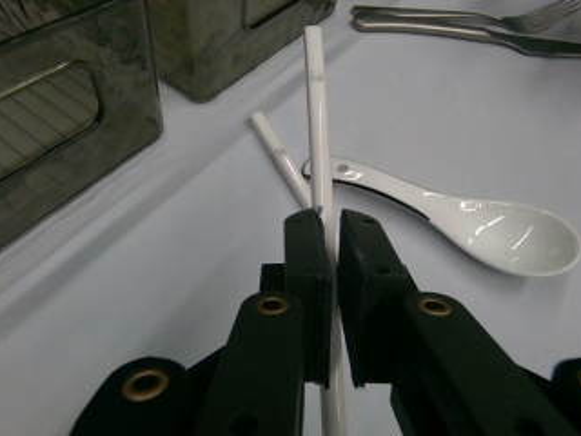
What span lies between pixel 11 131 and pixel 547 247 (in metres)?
0.248

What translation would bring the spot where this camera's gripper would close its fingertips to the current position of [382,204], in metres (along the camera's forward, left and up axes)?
(0.095, -0.038, 0.015)

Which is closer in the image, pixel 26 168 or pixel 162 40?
pixel 26 168

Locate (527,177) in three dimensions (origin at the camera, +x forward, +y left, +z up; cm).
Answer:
(23.4, -14.2, 2.5)

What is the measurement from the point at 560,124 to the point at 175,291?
0.888 feet

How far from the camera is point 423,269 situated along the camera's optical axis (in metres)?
0.190

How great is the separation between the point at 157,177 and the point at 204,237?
0.138 ft

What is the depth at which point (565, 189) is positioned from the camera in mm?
233

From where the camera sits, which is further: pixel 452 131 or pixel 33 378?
pixel 452 131

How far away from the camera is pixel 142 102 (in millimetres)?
184

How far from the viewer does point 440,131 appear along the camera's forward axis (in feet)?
0.802

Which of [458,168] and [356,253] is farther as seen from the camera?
[458,168]

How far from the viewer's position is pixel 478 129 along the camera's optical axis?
0.251 metres

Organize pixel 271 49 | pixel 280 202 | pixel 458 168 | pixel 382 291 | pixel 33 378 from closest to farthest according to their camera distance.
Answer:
1. pixel 382 291
2. pixel 33 378
3. pixel 280 202
4. pixel 458 168
5. pixel 271 49

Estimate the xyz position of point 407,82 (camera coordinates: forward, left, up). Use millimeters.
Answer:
(267, -80, 92)

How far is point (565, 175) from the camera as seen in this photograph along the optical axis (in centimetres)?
24.0

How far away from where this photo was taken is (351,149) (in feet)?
0.741

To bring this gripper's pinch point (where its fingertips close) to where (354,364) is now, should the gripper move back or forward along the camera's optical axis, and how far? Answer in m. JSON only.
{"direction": "back", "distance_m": 0.031}

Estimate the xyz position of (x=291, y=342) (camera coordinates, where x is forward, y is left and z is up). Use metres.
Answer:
(0.062, 0.000, -0.019)

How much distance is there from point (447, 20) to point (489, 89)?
0.080 m

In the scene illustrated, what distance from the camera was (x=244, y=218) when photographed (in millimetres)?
191

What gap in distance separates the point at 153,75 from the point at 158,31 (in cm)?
3.8

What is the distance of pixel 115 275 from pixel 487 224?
0.594 feet

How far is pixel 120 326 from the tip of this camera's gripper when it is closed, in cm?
9.6

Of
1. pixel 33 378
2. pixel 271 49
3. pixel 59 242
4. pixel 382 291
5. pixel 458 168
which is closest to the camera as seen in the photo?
pixel 382 291

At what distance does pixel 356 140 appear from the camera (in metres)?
0.231

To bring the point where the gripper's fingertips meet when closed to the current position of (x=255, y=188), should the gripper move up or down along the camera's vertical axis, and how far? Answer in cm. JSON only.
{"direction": "up", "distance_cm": 2.3}
